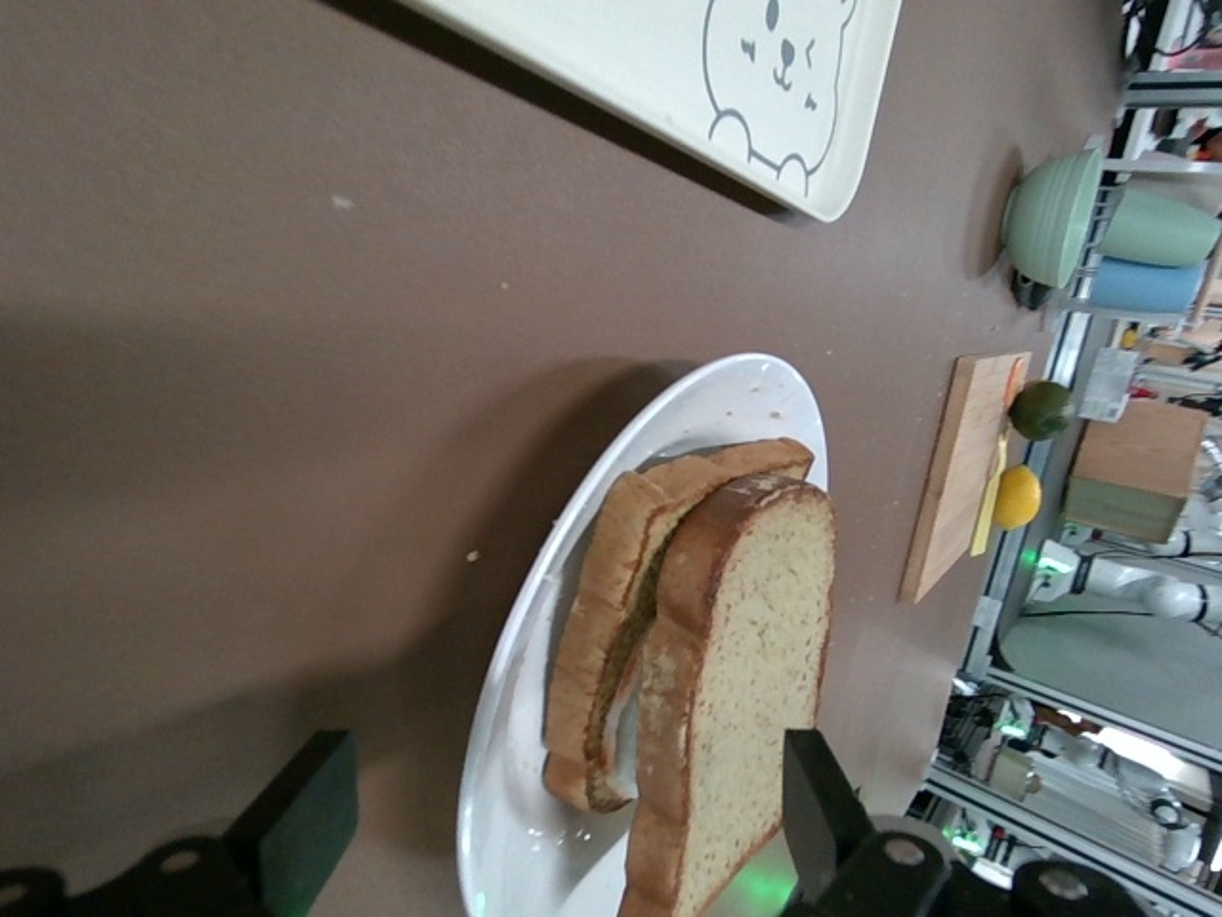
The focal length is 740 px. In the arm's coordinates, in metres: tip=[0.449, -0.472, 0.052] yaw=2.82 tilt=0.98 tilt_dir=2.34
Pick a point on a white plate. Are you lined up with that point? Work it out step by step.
White plate: pixel (531, 854)
Where the gripper would land, going straight down: (401, 643)
Offset right in the image ≈ 0.015 m
Offset up in the image ≈ -0.087 m
Image right, in the arm's axes = (cos(yaw), sin(yaw)) = (cos(2.82), sin(2.82)) = (-0.949, 0.316)
Image up, in the arm's axes = (-sin(yaw), cos(yaw)) = (-0.316, -0.949)
Move = offset right × image right + offset up × image up = 0.015 × (-0.949, 0.316) + (-0.087) × (-0.316, -0.949) = (0.013, 0.087) m
Target = tip + move = (0.449, -0.472) + (0.013, 0.087) = (0.462, -0.385) m
Length of the move = √(0.013² + 0.087²) = 0.088 m
Lined up (within 0.02 m)? 0.088 ≥ 0.02, so no
